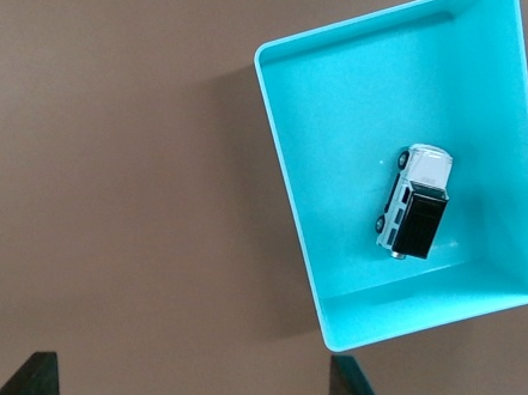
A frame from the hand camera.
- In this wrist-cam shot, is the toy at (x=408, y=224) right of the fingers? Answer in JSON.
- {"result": true}
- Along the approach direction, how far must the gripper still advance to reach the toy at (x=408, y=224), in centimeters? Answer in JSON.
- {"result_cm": 34.0}
